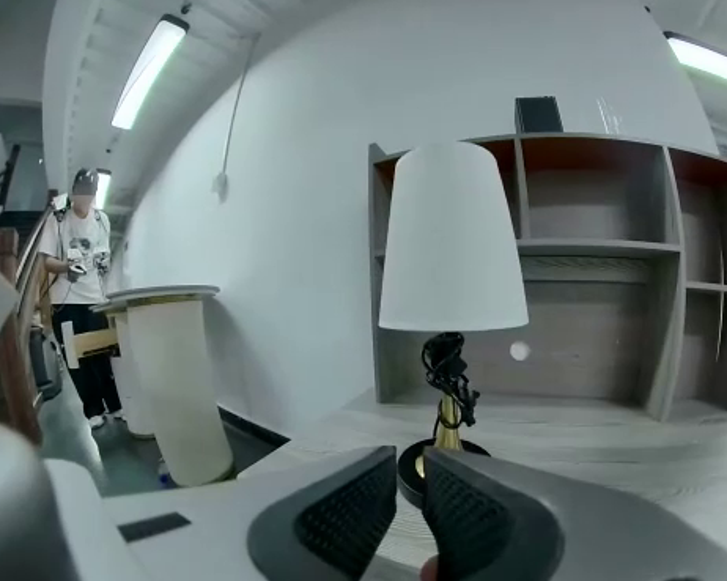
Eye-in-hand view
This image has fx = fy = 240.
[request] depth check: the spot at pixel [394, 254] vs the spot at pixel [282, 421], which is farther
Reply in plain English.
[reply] In terms of distance to the camera, between the spot at pixel [394, 254] and the spot at pixel [282, 421] the larger belongs to the spot at pixel [282, 421].
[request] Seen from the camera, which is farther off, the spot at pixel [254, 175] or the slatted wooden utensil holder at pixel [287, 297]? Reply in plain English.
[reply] The camera can't see the slatted wooden utensil holder from here.
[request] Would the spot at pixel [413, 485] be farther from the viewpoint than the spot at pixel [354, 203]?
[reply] no
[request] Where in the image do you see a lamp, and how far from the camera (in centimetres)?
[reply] [452, 240], 17.7 centimeters
